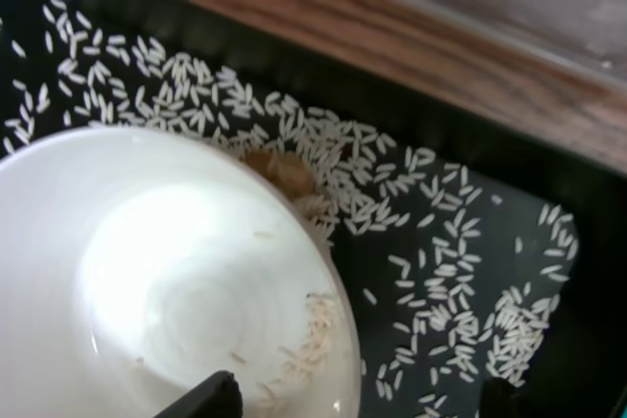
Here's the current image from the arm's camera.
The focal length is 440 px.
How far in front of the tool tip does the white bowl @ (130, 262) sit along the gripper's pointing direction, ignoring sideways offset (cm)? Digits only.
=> 5.7
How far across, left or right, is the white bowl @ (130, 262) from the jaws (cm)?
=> left 7.8
